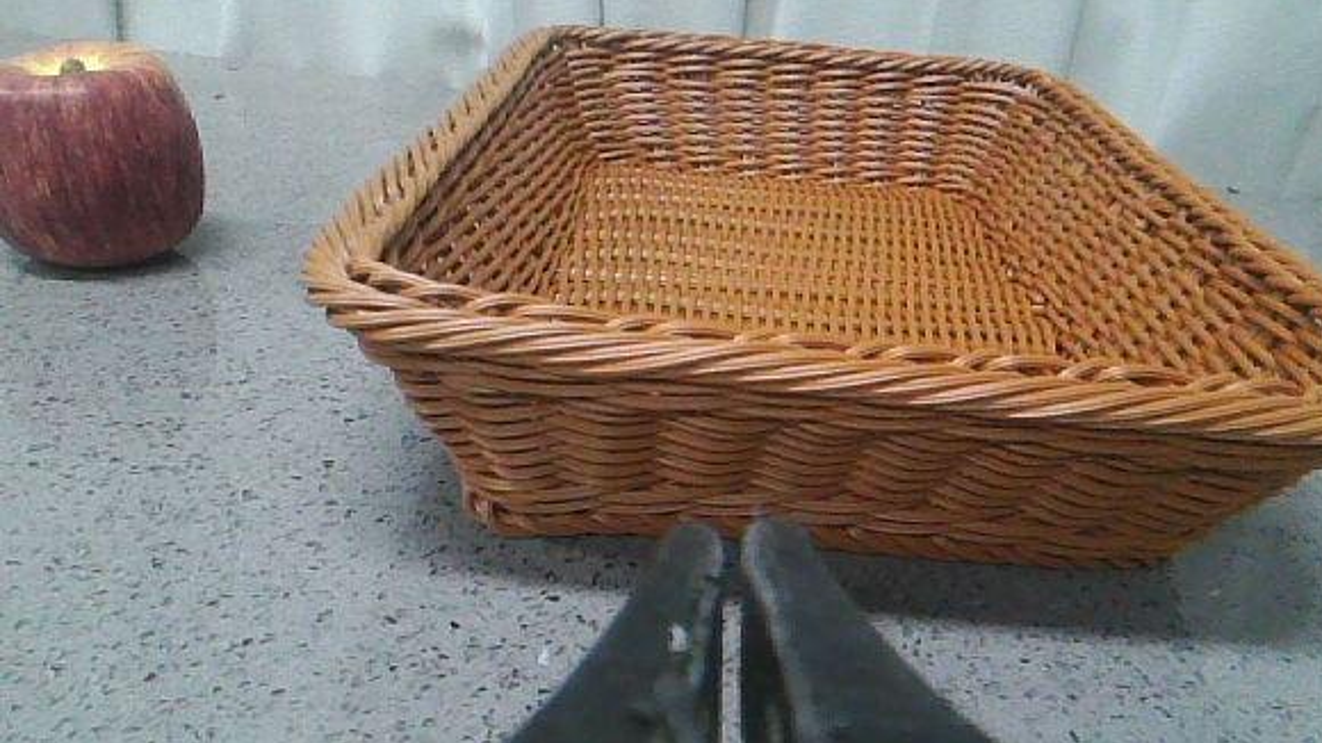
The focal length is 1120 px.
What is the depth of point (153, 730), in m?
0.201
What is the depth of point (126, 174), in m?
0.350
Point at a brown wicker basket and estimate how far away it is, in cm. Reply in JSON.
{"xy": [867, 397], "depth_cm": 21.4}
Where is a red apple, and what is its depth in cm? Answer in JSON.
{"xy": [99, 156], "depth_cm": 34.3}
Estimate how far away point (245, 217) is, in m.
0.430
